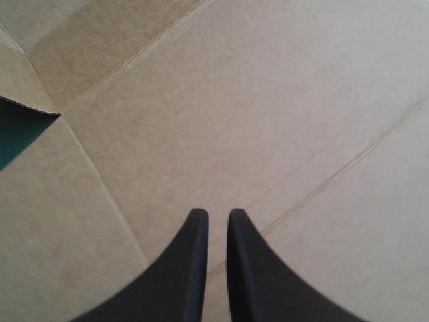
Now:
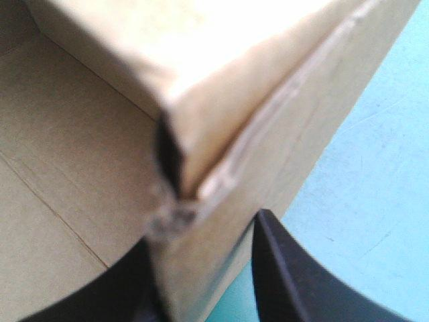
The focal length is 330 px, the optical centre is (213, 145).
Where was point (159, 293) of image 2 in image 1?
on the gripper
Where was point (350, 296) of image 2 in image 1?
on the gripper
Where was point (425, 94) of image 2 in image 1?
out of view
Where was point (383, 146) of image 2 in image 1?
out of view
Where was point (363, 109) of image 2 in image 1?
out of view
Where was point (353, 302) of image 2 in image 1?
on the gripper
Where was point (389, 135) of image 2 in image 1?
out of view
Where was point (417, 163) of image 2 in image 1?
out of view
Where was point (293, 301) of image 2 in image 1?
on the gripper
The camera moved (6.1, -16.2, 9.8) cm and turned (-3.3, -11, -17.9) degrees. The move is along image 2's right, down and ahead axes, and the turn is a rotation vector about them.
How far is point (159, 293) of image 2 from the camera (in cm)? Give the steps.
In image 1: it moves with the camera, so can't triangulate
Depth by eye: about 7.7 cm
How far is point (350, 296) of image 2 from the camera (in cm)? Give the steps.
In image 1: it moves with the camera, so can't triangulate
Depth by eye: about 6.9 cm
